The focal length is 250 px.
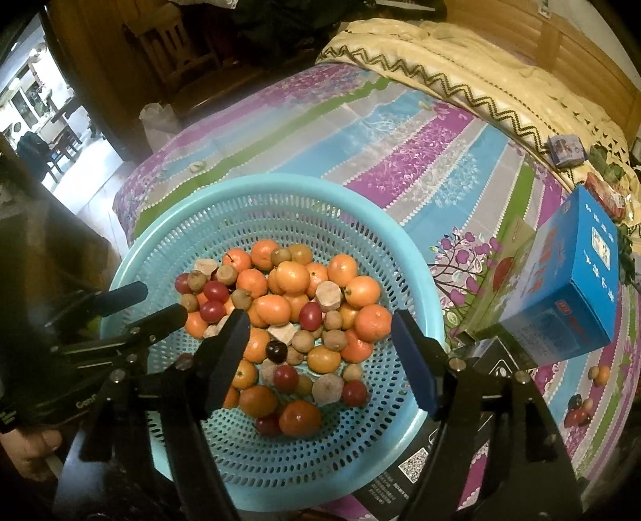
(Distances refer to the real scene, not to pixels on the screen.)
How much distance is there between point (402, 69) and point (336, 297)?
28.95 inches

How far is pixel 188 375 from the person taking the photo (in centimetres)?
6.8

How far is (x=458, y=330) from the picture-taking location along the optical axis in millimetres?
264

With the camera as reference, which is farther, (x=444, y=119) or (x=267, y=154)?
(x=444, y=119)

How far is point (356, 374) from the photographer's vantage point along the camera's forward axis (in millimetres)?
246

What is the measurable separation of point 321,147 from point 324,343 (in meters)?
0.35

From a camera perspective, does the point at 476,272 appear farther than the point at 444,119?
No

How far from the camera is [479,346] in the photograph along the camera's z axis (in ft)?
0.62

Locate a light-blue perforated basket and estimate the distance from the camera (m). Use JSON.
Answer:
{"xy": [401, 257], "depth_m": 0.228}

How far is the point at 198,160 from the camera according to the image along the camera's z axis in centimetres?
45.7

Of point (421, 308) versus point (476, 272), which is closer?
point (421, 308)

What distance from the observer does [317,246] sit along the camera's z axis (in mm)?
320

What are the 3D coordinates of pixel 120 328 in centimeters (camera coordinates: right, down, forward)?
(-21.9, 8.3, 20.2)

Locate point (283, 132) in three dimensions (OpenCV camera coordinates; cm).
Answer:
(-7.0, -25.8, 47.2)

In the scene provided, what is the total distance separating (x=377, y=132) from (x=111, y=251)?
56.33 inches

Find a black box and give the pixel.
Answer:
(405, 477)

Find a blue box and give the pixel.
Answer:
[577,277]

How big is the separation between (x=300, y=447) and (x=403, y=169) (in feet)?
1.47

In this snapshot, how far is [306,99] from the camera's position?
538mm

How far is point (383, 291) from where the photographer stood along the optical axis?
0.851 ft
